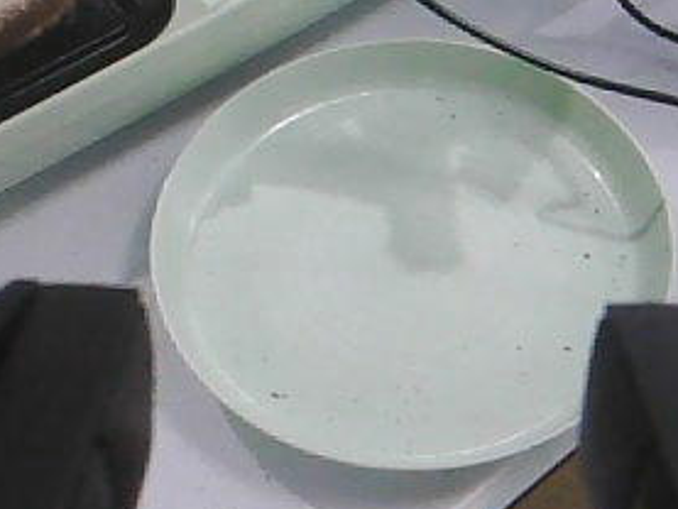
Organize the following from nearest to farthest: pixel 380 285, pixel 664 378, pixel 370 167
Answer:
pixel 664 378 < pixel 380 285 < pixel 370 167

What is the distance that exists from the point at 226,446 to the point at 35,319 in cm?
30.6

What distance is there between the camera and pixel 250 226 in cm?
45.3

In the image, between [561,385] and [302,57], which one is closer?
[561,385]

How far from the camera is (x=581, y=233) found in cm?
44.4

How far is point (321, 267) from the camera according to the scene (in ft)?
1.45

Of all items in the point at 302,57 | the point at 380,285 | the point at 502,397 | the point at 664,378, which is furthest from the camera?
the point at 302,57

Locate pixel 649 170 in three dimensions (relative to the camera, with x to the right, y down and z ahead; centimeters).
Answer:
(11.5, -3.1, 44.0)

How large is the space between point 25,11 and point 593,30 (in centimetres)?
24.1

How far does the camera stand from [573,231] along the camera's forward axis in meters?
0.45

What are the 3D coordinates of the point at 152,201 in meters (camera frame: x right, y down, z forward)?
(-0.072, -0.021, 0.469)

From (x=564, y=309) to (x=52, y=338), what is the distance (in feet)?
1.10

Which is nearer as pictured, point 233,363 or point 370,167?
point 233,363

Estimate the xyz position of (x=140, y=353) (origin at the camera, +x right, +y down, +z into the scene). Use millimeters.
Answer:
(-18, 9, 112)

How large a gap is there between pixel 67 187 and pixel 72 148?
3.2 centimetres

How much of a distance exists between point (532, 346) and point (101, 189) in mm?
177

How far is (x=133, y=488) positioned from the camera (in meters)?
0.11

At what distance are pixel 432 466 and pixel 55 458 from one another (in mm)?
305

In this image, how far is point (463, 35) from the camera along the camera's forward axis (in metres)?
0.51

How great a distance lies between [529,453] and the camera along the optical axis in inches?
15.67

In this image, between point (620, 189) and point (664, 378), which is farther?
point (620, 189)

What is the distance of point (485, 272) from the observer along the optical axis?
437 millimetres

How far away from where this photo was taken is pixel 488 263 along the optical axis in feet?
1.44
